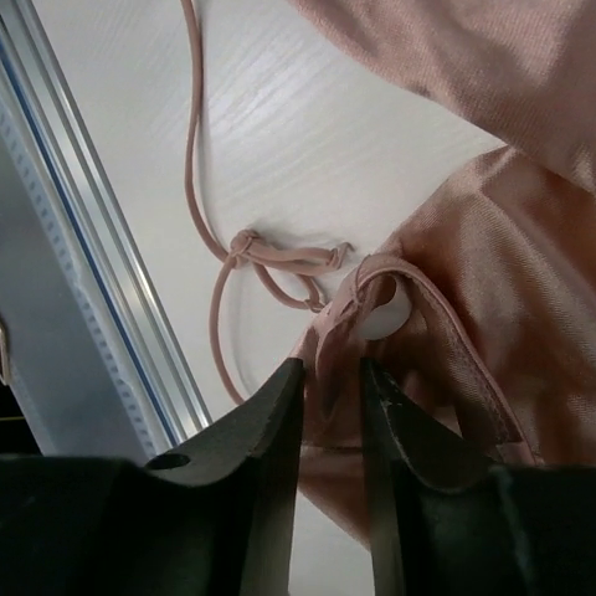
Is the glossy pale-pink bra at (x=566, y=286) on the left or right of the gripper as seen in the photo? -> Right.
